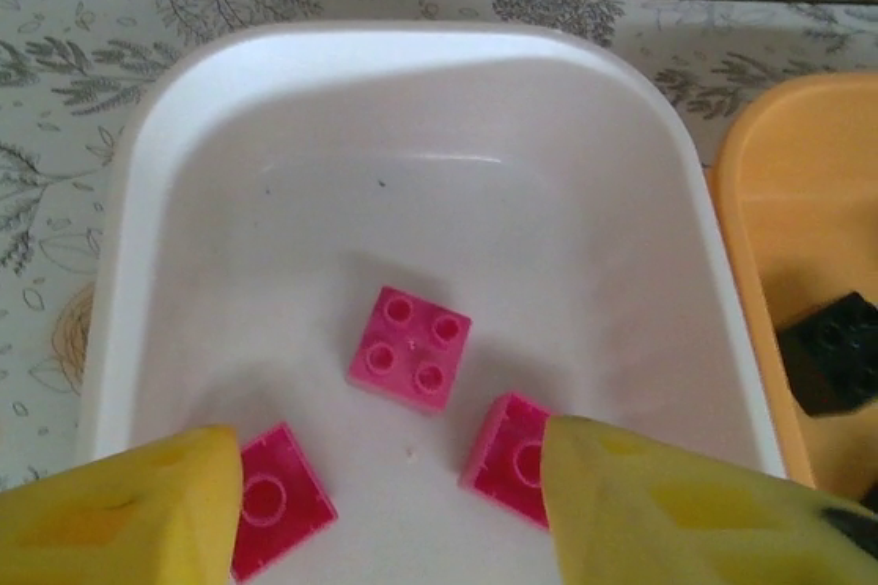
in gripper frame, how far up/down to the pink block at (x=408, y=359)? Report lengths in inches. down 1.9
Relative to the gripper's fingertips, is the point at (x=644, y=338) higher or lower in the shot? higher
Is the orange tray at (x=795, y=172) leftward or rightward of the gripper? right
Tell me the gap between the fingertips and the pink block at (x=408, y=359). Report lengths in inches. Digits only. 3.9
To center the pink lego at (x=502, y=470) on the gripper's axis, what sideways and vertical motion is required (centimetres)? right 3.4, down 7.0
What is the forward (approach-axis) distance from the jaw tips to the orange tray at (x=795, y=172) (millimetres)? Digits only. 145
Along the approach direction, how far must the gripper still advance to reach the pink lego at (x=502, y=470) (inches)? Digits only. 2.4
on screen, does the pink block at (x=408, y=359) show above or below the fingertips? above
